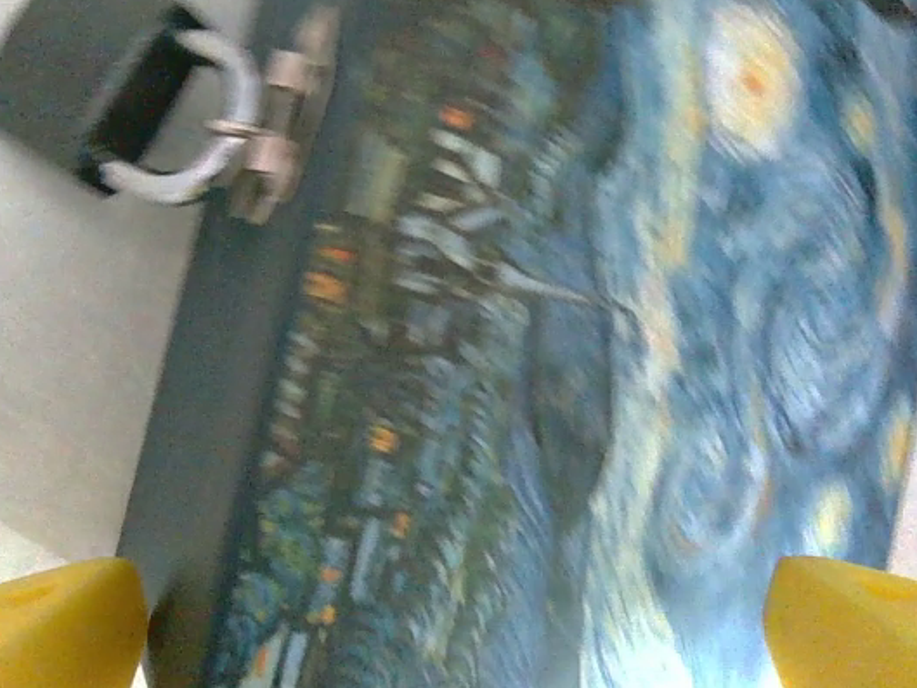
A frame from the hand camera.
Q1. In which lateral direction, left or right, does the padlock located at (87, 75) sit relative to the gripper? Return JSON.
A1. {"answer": "left"}

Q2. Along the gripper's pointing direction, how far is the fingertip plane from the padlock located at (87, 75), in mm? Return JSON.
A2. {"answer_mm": 36}

